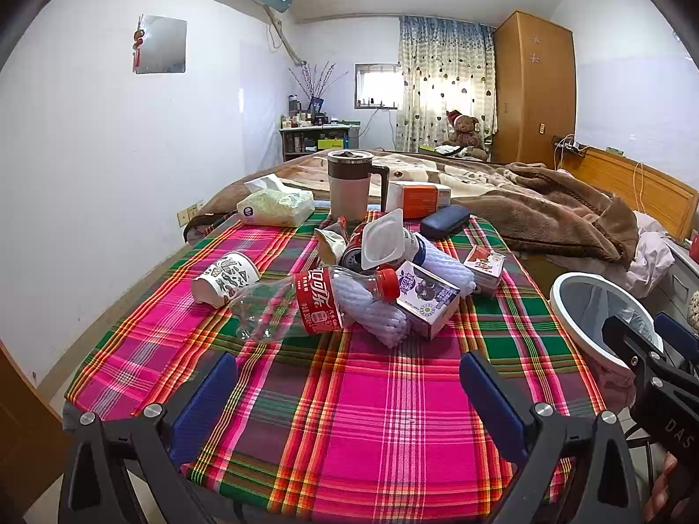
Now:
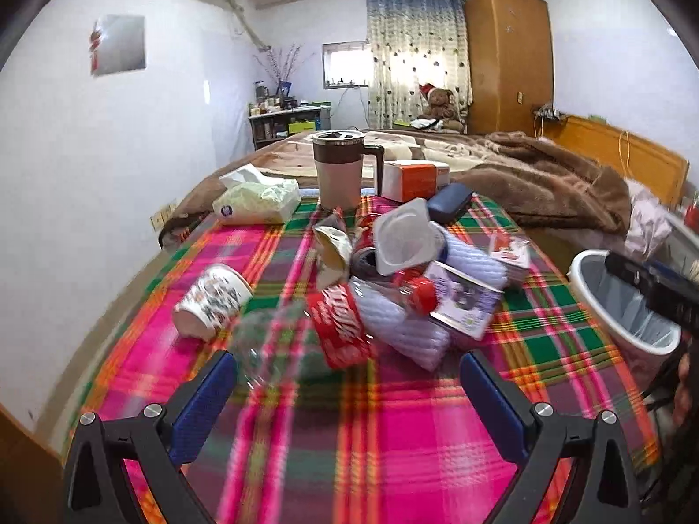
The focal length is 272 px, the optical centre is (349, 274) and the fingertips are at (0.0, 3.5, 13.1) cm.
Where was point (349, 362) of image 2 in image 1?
[321, 326]
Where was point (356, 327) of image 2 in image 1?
[327, 296]
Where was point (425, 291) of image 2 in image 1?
[389, 280]
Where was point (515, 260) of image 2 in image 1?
[488, 270]
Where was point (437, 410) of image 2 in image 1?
[391, 380]
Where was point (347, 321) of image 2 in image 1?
[321, 291]
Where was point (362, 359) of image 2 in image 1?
[331, 325]
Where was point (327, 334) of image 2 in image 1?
[304, 300]
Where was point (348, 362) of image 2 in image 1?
[320, 326]
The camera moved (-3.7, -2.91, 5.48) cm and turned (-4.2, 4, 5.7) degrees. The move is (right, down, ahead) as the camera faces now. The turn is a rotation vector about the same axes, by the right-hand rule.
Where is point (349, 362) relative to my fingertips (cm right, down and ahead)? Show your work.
In image 1: (321, 326)
Lens distortion: small
With the camera's turn undone = (321, 326) rotated by (4.2, -4, -5.7) degrees = (306, 309)
Shift in y = 309 - 362 = -53 px
Pixels from centre = 309 - 274 = 35 px
Depth = (focal length * move down - pixels from centre * move ahead) / shift = (272 * (-2.91) - 35 * 5.48) / (-53) = (-791.52 - 191.8) / (-53) = -983.32 / (-53) = 18.6 cm
Right of the camera ≈ 0.0 cm
Down from the camera ≈ 6.3 cm
Offset = (right, down, depth) - fingertips = (0.0, 6.3, 18.6) - (0.0, 3.5, 13.1) = (0.0, 2.8, 5.5) cm
If I closed now, would that point be between the fingertips? no
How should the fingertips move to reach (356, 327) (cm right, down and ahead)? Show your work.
In image 1: (327, 296)
Lens distortion: small
With the camera's turn undone = (327, 296) rotated by (4.2, -4, -5.7) degrees = (309, 279)
Shift in y = 279 - 327 = -48 px
Pixels from centre = 279 - 274 = 5 px
Depth = (focal length * move down - pixels from centre * move ahead) / shift = (272 * (-2.91) - 5 * 5.48) / (-48) = (-791.52 - 27.4) / (-48) = -818.92 / (-48) = 17.1 cm
Right of the camera = (x - centre x) * depth / focal length = (356 - 349) * 17.1 / 272 = 0.4 cm
Down from the camera = (y - centre y) * depth / focal length = (327 - 274) * 17.1 / 272 = 3.3 cm
Offset = (right, down, depth) - fingertips = (0.4, 3.3, 17.1) - (0.0, 3.5, 13.1) = (0.4, -0.2, 4.0) cm
If I closed now, would that point be between the fingertips? no
